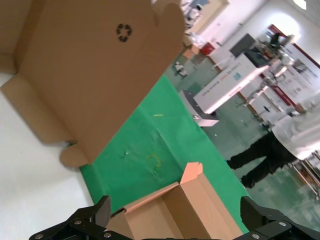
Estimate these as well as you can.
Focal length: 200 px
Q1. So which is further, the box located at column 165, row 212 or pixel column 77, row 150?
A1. box located at column 165, row 212

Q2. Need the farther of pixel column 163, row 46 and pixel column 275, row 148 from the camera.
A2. pixel column 275, row 148

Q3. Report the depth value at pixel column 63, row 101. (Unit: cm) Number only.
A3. 33.7

